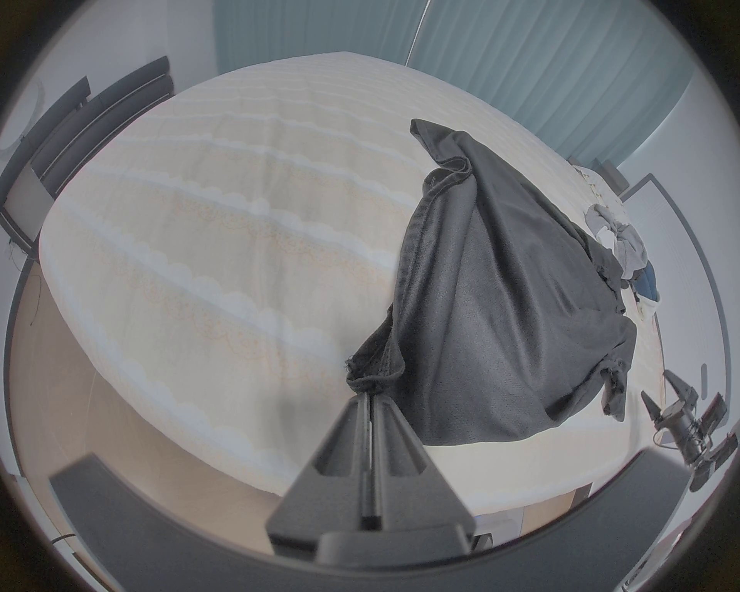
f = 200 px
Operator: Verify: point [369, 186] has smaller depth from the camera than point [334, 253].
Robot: no
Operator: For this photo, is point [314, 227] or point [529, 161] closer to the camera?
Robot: point [314, 227]
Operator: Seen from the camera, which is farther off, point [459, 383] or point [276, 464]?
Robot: point [459, 383]
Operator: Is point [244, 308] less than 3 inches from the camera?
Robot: no
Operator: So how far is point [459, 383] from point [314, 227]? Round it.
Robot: approx. 6 inches
